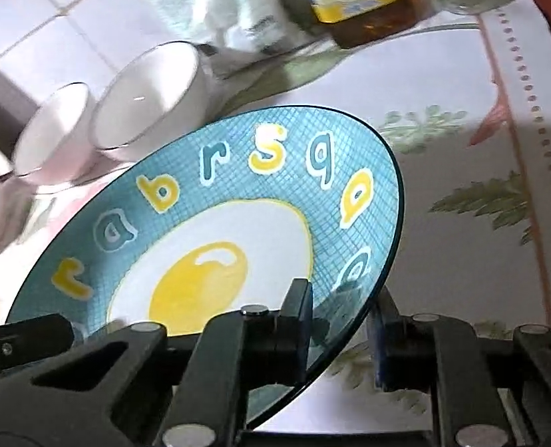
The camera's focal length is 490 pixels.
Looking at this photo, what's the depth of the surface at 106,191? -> roughly 10.0 in
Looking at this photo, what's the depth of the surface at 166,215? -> roughly 9.9 in
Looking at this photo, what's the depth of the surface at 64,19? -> roughly 18.3 in
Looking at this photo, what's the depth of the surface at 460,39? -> roughly 13.5 in
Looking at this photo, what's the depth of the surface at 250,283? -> roughly 7.8 in
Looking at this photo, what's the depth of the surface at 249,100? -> roughly 16.7 in
